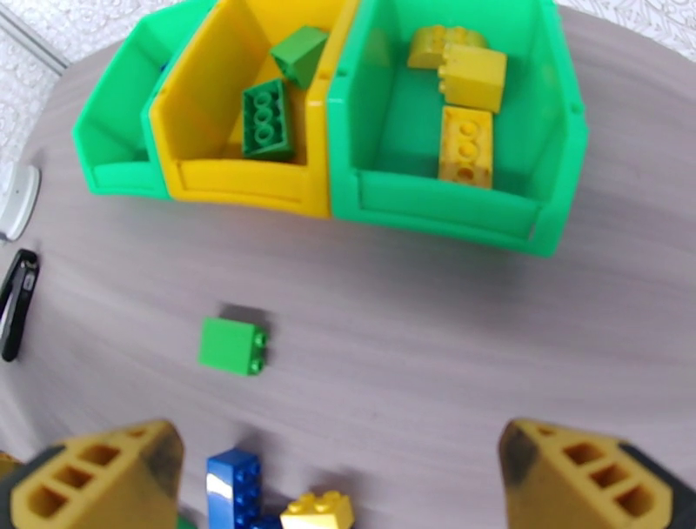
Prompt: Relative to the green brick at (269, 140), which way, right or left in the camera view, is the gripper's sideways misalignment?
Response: right

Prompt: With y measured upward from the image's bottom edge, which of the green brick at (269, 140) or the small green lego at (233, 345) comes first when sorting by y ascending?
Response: the small green lego

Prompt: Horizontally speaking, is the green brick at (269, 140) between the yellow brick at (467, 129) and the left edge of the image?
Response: yes

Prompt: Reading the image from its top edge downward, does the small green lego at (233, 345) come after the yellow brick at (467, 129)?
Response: yes

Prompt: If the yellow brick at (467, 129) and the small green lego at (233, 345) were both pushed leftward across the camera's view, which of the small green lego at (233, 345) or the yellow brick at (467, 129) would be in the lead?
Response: the small green lego

